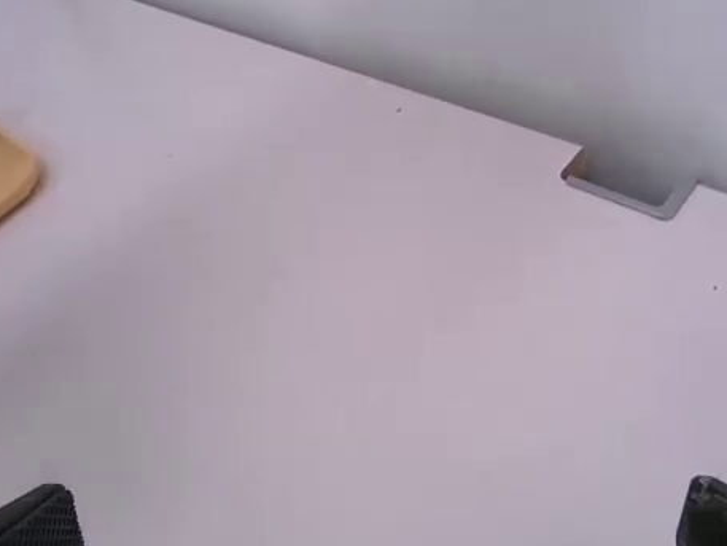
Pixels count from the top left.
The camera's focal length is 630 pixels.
From where this photo was taken, how far away is the spot at column 653, row 503? (Unit: mm) A rough figure will do.
234 mm

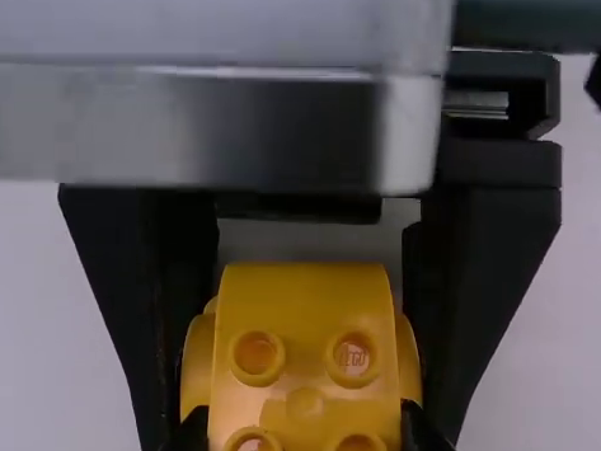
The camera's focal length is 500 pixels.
From where this photo was taken, how far away is the spot at column 64, row 449? (Unit: mm) A rough figure will do.
134 mm

